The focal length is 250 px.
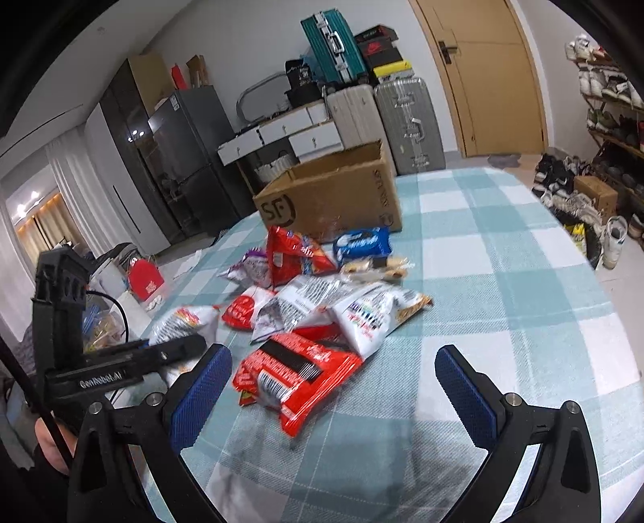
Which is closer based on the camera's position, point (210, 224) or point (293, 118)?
point (293, 118)

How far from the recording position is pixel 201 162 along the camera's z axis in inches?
80.85

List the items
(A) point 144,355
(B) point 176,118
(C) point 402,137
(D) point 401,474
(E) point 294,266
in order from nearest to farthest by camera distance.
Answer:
1. (D) point 401,474
2. (A) point 144,355
3. (E) point 294,266
4. (C) point 402,137
5. (B) point 176,118

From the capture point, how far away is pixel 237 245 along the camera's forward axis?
57.4cm

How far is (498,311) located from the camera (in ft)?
0.68

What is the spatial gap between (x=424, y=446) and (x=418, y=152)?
5.961ft

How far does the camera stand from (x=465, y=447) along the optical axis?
0.427ft

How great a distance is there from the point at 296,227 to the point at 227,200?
2280 millimetres

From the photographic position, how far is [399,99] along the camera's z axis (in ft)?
4.29

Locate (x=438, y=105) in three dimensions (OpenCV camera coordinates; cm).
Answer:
(94.0, -155.6, 167.0)

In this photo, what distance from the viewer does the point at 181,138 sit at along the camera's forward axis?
188.9 centimetres

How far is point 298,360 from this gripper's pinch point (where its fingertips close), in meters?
0.06

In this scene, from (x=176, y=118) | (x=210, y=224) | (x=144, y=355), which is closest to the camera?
(x=144, y=355)

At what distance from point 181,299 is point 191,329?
1.113ft

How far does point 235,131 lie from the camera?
2.28 m

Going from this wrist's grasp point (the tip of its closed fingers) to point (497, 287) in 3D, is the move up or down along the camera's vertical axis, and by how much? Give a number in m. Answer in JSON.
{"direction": "up", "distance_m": 0.027}

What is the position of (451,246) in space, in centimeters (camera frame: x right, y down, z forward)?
(16.0, -4.4, 30.5)

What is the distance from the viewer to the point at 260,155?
2.04 m

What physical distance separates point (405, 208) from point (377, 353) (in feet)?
0.98

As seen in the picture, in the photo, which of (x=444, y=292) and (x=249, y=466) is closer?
(x=249, y=466)

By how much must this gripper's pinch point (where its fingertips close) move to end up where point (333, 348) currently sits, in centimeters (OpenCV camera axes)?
(-0.1, 3.5, 11.9)

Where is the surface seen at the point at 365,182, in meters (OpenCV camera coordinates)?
(0.045, -0.135, 0.327)

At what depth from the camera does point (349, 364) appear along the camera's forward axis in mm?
174

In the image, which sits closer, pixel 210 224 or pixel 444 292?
pixel 444 292

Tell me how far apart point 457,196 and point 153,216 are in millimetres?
3718

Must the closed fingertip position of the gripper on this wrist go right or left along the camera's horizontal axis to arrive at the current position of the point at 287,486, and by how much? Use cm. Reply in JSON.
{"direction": "left", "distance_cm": 3.8}

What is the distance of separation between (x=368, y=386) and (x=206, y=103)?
2909 millimetres
